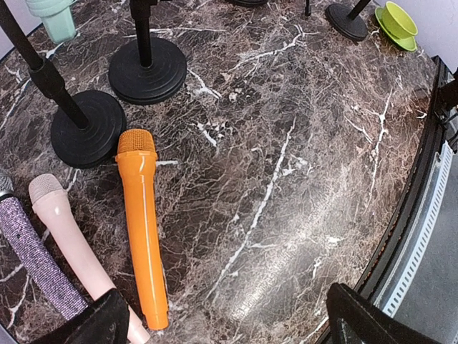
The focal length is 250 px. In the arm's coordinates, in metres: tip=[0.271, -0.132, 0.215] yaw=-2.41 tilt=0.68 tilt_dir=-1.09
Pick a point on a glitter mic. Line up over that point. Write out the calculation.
Glitter mic: at (19, 233)
Where the gripper would land: (196, 256)
Gap right in the picture ≈ -0.220 m
Gap up in the picture ≈ 0.016 m
Picture right, in the arm's axes = (cos(yaw), sin(yaw)) = (cos(-2.41), sin(-2.41)) = (-0.744, -0.668)
Picture up, in the arm's axes = (-sin(yaw), cos(yaw)) = (0.668, -0.744)
Move = gap right × picture right + gap up × picture up = -0.220 × (-0.744, -0.668) + 0.016 × (0.668, -0.744) = (0.174, 0.135) m
New position = tip + move = (0.271, -0.132) + (0.174, 0.135) = (0.445, 0.003) m
Length of the move = √(0.174² + 0.135²) = 0.220 m
Already lined up (within 0.02 m)? 0.220 ≥ 0.02, so no
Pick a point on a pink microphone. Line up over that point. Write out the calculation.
Pink microphone: at (48, 195)
Where the gripper would land: (196, 256)
Gap right in the picture ≈ -0.173 m
Gap up in the picture ≈ 0.063 m
Picture right, in the arm's axes = (cos(yaw), sin(yaw)) = (cos(-2.41), sin(-2.41)) = (-0.744, -0.668)
Picture up, in the arm's axes = (-sin(yaw), cos(yaw)) = (0.668, -0.744)
Move = gap right × picture right + gap up × picture up = -0.173 × (-0.744, -0.668) + 0.063 × (0.668, -0.744) = (0.171, 0.069) m
New position = tip + move = (0.271, -0.132) + (0.171, 0.069) = (0.442, -0.063) m
Length of the move = √(0.171² + 0.069²) = 0.184 m
Already lined up (within 0.02 m)? 0.184 ≥ 0.02, so no
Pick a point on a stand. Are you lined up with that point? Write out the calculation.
Stand: at (147, 73)
Where the gripper would land: (196, 256)
Gap right in the picture ≈ -0.073 m
Gap up in the picture ≈ 0.236 m
Picture right, in the arm's axes = (cos(yaw), sin(yaw)) = (cos(-2.41), sin(-2.41)) = (-0.744, -0.668)
Picture up, in the arm's axes = (-sin(yaw), cos(yaw)) = (0.668, -0.744)
Move = gap right × picture right + gap up × picture up = -0.073 × (-0.744, -0.668) + 0.236 × (0.668, -0.744) = (0.212, -0.127) m
New position = tip + move = (0.271, -0.132) + (0.212, -0.127) = (0.483, -0.259) m
Length of the move = √(0.212² + (-0.127)²) = 0.247 m
Lined up (within 0.02 m)? 0.247 ≥ 0.02, so no
